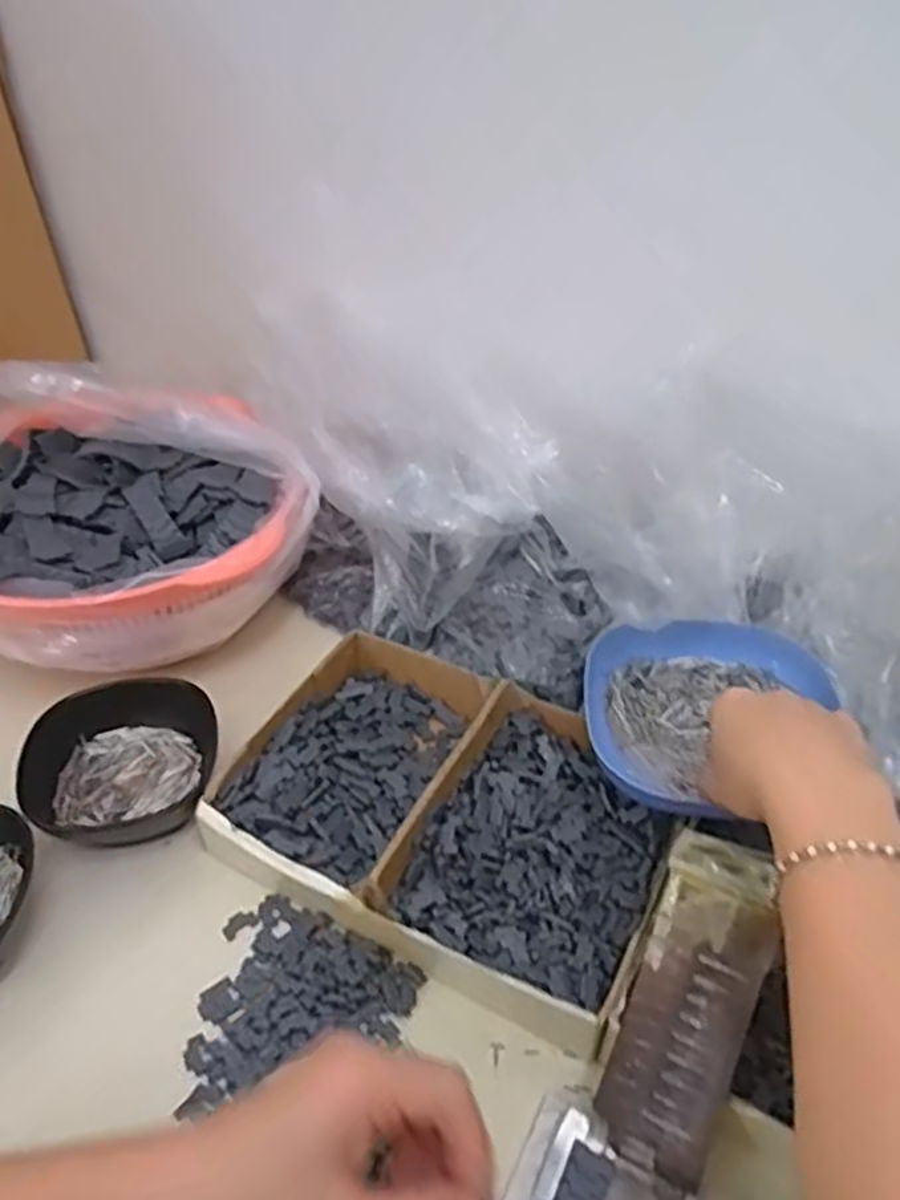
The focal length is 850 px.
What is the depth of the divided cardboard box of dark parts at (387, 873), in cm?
48.4
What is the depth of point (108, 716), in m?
0.486
